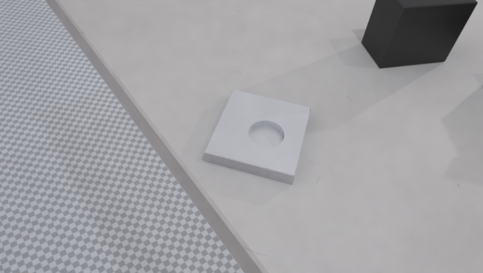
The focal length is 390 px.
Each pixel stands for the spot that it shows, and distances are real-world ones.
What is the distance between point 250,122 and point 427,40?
Around 16 cm
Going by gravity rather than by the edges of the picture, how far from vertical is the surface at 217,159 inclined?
Around 0 deg
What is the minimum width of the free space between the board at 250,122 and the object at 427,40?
Around 9 cm
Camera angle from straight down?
Around 42 deg
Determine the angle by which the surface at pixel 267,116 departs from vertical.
Around 90 deg
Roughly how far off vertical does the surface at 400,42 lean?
Around 0 deg
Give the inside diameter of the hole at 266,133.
Around 2 cm
